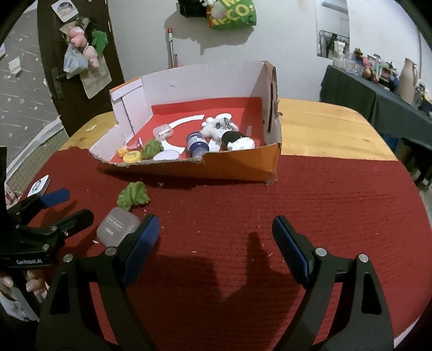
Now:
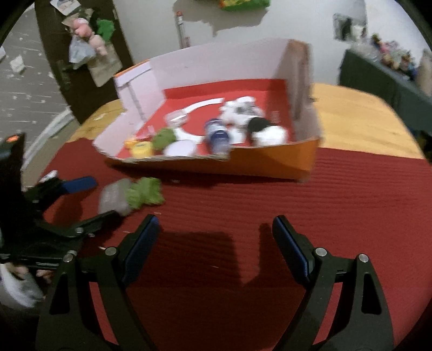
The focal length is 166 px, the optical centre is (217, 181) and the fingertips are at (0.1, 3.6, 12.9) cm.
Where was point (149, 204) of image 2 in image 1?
[137, 204]
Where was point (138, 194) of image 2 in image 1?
[127, 196]
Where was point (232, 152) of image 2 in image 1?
[205, 156]
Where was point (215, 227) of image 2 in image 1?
[194, 225]
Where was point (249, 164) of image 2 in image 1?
[221, 167]
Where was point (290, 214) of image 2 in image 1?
[258, 211]
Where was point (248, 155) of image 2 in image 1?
[219, 158]
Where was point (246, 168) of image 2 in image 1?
[219, 171]
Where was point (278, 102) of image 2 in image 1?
[253, 118]
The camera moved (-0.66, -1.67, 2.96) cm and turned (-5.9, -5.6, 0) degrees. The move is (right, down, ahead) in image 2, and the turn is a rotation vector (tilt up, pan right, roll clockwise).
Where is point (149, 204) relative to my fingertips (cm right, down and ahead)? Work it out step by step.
Same point in image 1: (137, 204)
Lens distortion: too large to triangulate
Depth by eye ≈ 15.8 cm
Right of the camera ≈ -6.9 cm
Down from the camera ≈ 2.4 cm
Offset = (right, down, depth) − fingertips = (-6.9, 2.4, 15.8) − (0.1, 3.6, 12.9) = (-7.0, -1.2, 2.9) cm
Between the fingers? no
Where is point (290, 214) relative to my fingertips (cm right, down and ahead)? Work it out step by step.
Same point in image 1: (258, 211)
Lens distortion: too large to triangulate
Depth by eye ≈ 13.7 cm
Right of the camera ≈ 6.6 cm
Down from the camera ≈ 3.0 cm
Offset = (right, down, depth) − fingertips = (6.6, 3.0, 13.7) − (0.1, 3.6, 12.9) = (6.5, -0.6, 0.8) cm
Between the fingers? no
